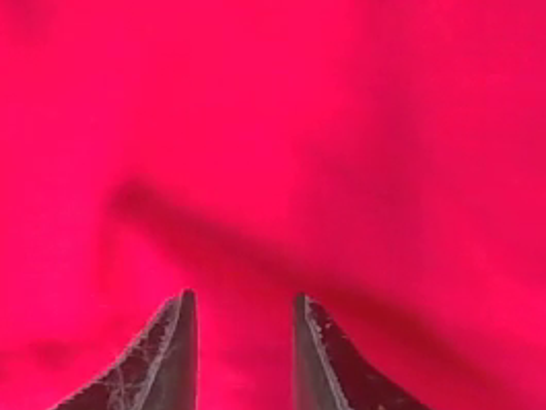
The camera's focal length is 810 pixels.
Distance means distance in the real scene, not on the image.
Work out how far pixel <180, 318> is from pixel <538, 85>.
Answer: 95 millimeters
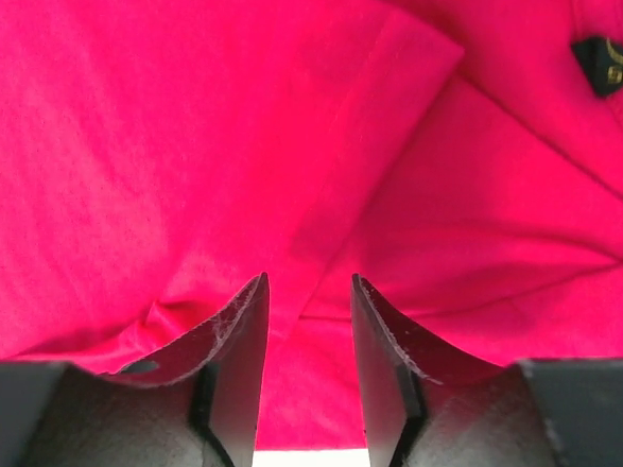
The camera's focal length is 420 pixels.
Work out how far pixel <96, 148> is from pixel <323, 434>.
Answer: 166 millimeters
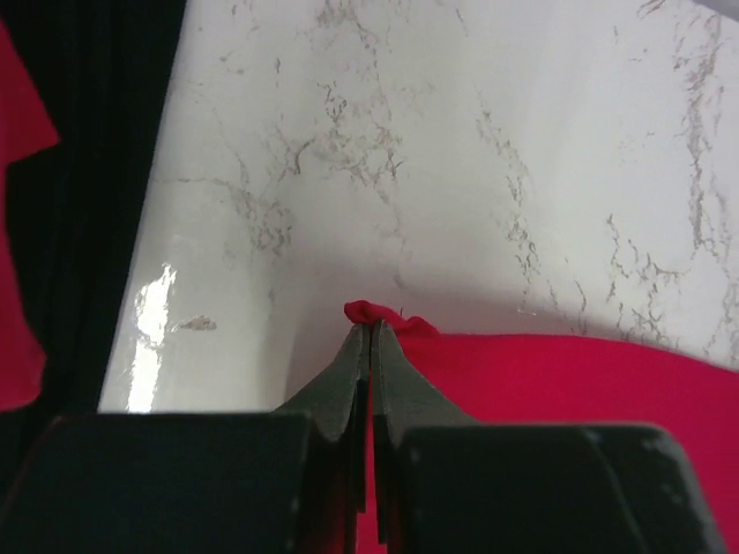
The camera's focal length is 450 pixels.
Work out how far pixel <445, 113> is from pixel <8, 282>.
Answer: 146 millimeters
